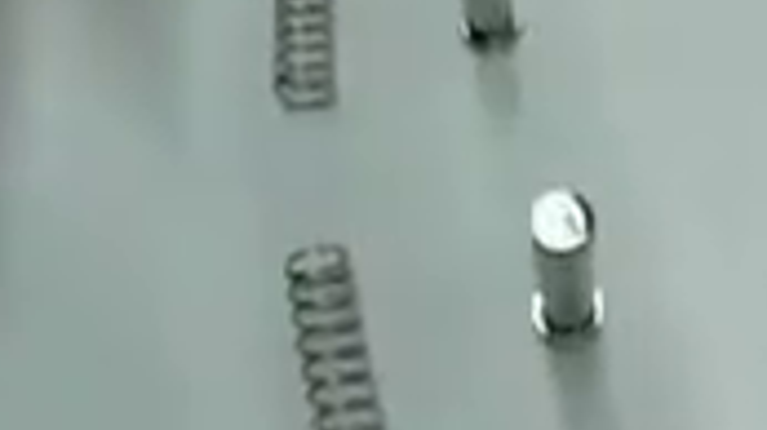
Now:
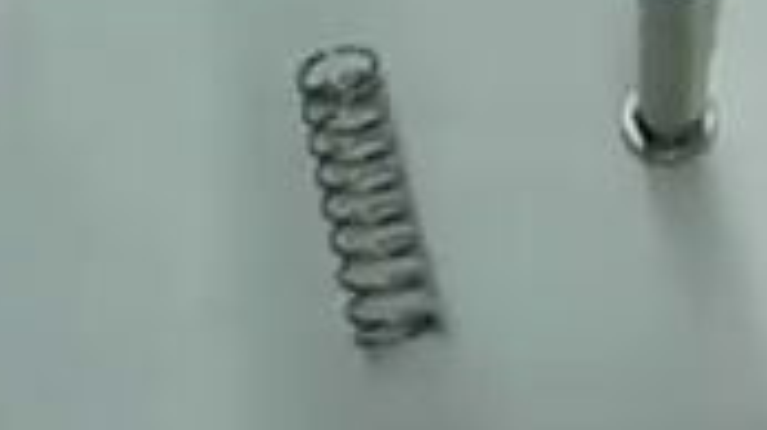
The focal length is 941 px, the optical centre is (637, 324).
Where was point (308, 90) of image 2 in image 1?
[293, 276]
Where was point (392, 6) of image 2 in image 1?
[363, 203]
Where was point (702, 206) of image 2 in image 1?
[593, 383]
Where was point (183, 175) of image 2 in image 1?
[194, 334]
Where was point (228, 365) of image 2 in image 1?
out of view
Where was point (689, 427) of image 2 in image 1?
out of view
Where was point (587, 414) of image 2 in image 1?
out of view
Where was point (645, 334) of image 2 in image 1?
out of view
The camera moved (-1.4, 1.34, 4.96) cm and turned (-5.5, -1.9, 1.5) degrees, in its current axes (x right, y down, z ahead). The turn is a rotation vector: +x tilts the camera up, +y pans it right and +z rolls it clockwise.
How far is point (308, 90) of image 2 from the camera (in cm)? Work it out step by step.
Match in image 1: (293, 276)
Lens distortion: too large to triangulate
Depth by eye: about 16.7 cm
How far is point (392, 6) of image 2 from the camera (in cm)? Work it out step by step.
Match in image 1: (363, 203)
Lens distortion: too large to triangulate
Depth by eye: about 17.1 cm
